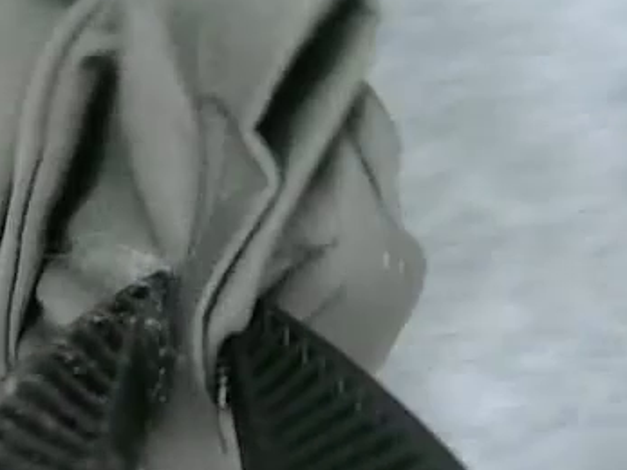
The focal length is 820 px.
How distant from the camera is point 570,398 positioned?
287mm

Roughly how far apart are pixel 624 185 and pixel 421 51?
82 mm

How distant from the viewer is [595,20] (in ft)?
0.853

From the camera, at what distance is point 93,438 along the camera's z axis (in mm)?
97

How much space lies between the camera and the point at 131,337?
0.116 meters

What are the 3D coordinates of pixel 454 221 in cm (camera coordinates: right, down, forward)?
(4.4, -0.4, 26.3)

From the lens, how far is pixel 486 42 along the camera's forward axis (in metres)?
0.254

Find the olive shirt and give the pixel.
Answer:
(154, 93)

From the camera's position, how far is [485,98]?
25.7 centimetres

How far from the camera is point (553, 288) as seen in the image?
0.906 feet

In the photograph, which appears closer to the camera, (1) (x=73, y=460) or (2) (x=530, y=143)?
(1) (x=73, y=460)

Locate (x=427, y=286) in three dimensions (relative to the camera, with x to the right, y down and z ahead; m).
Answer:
(0.036, 0.016, 0.265)

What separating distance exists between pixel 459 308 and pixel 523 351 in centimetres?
2.8

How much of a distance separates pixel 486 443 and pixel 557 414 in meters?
0.026

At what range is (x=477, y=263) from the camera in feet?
0.878

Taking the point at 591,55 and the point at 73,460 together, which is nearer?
the point at 73,460

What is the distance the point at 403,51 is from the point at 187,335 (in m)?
0.144
